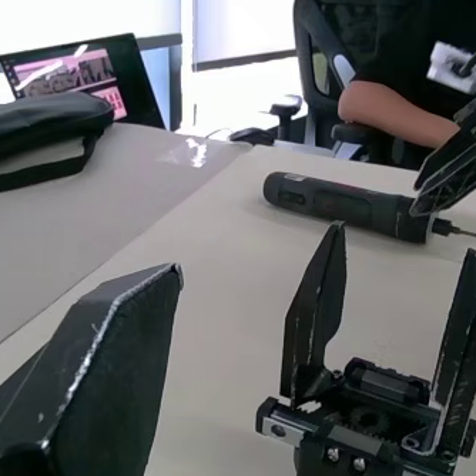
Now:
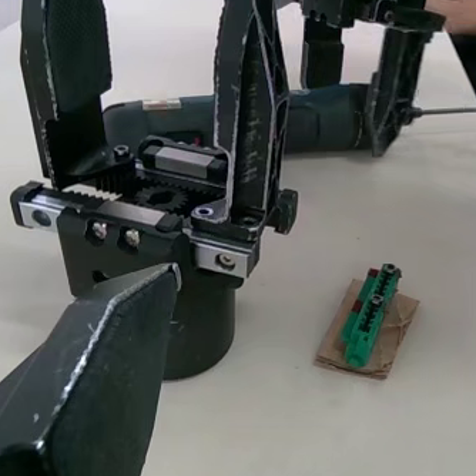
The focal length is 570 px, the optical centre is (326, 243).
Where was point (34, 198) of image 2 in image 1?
[273, 413]
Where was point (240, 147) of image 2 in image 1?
[451, 402]
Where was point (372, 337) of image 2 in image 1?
out of view
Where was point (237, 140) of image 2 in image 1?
[450, 398]
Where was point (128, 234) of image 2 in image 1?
[356, 462]
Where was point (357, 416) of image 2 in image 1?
out of view
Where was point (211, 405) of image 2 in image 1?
out of view
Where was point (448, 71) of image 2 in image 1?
out of view
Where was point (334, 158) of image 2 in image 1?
out of view
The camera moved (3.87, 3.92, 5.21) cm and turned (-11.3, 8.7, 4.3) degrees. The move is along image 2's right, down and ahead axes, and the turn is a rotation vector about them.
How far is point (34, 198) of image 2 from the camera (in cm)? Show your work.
In image 1: (273, 413)
Lens distortion: small
Corrected for the turn = (273, 413) rotated by (11.3, -8.7, -4.3) degrees = (196, 305)
Parallax in x = 196 - 34 = 162 px
Pixels from centre = 196 - 326 = -130 px
Depth = (focal length * move right - pixels from centre * move ahead) / parallax = (570 * 3.87 - (-130) * 5.21) / 162 = (2205.9 - (-677.3)) / 162 = 2883.2 / 162 = 17.8 cm
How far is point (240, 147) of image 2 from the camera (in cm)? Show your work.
In image 1: (451, 402)
Lens distortion: small
Corrected for the turn = (451, 402) rotated by (11.3, -8.7, -4.3) degrees = (367, 277)
Parallax in y = 277 - 147 = 130 px
Pixels from centre = 277 - 243 = 34 px
Depth = (focal length * move down - pixels from centre * move ahead) / parallax = (570 * 3.92 - 34 * 5.21) / 130 = (2234.4 - 177.14) / 130 = 2057.26 / 130 = 15.8 cm
